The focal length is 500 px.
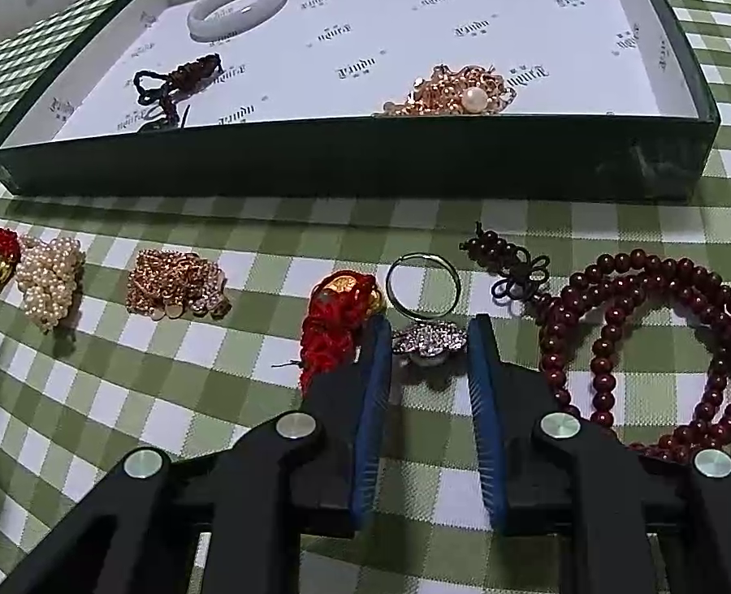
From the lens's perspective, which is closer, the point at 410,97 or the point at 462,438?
the point at 462,438

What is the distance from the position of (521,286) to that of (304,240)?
0.241ft

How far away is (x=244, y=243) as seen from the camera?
0.173 m

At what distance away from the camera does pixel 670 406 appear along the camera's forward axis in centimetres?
10.9

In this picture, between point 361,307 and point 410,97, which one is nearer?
point 361,307

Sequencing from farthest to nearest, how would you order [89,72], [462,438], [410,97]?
[89,72] → [410,97] → [462,438]

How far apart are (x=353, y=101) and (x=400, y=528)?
0.537ft

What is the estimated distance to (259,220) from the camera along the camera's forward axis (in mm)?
177

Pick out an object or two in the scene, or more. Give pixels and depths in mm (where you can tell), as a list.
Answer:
- dark cord charm (179, 78)
- red knot charm (338, 312): 136 mm
- white bangle (236, 5)
- gold chain (454, 93)
- crystal ring (426, 312)
- dark green tray (348, 170): 159 mm

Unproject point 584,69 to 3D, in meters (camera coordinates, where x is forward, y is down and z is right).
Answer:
(0.179, -0.093, 0.091)

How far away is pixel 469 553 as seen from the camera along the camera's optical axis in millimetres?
106

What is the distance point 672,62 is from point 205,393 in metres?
0.193

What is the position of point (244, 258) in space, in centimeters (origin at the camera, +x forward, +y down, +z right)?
(16.9, -1.2, -4.2)

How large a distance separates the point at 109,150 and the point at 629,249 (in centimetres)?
19.2

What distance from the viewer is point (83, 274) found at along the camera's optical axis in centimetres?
18.6

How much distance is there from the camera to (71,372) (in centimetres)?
16.1

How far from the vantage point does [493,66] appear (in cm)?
19.2

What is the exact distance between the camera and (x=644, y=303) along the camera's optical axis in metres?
0.125
